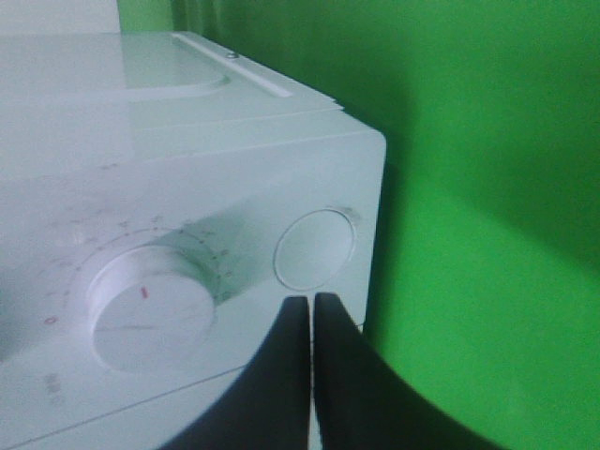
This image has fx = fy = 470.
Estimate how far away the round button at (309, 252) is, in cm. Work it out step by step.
Physical size ≈ 3.6 cm
Endpoints: (277, 278), (349, 221)
Apparent size = √((349 - 277)² + (278 - 221)²) = 92 px
Depth = focal length × physical size / apparent size = 470 × 3.6 / 92 = 18.4 cm
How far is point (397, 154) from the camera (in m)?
0.194
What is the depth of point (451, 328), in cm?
17.7
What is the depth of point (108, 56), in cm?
27.1
